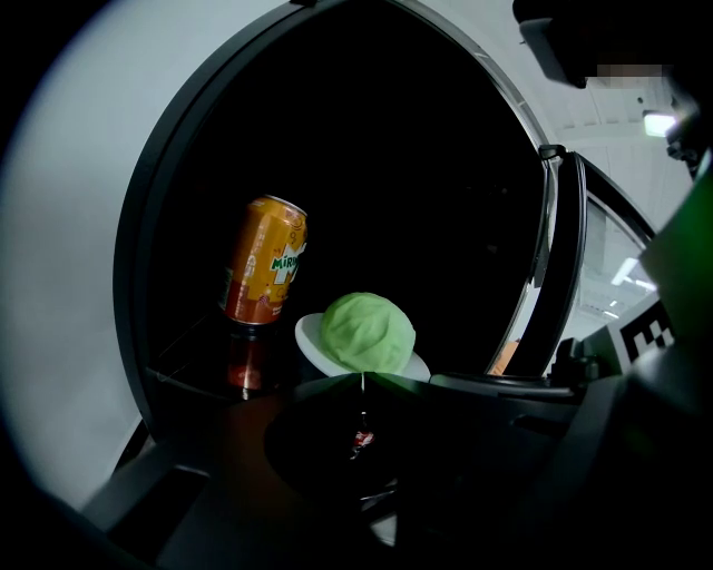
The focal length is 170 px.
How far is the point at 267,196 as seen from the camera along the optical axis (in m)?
0.12

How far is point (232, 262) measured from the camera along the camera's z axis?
11.6 cm

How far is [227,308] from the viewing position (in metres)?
0.12

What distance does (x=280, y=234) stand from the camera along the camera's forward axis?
0.400 ft

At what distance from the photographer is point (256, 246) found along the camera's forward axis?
0.381 feet

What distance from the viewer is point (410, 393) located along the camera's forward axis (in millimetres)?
67

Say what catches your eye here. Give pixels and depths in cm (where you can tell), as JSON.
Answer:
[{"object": "pale green cabbage", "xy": [367, 333]}, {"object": "orange soda can", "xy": [265, 259], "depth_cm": 12.1}, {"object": "white plate", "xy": [309, 335]}, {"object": "dark fridge", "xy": [423, 168]}]

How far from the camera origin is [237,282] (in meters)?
0.12

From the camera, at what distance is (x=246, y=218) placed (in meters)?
0.11

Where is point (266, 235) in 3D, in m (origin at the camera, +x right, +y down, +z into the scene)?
(-0.070, -0.039, 0.117)
